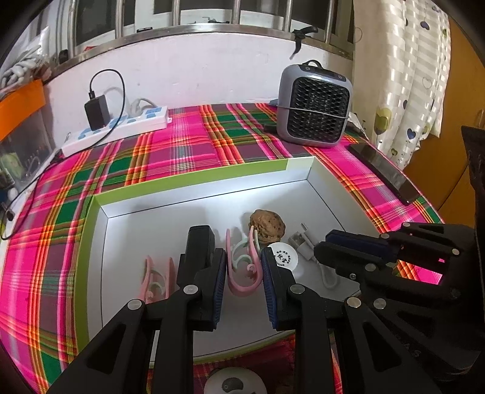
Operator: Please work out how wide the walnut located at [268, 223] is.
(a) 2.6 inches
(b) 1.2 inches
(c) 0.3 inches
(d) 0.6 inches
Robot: (b)
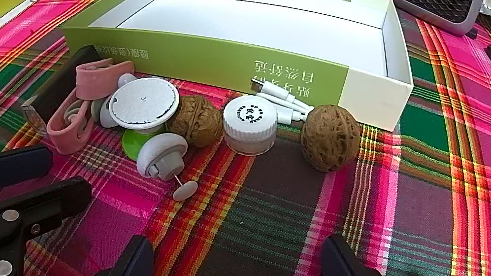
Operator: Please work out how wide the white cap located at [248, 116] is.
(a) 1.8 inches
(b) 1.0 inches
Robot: (b)
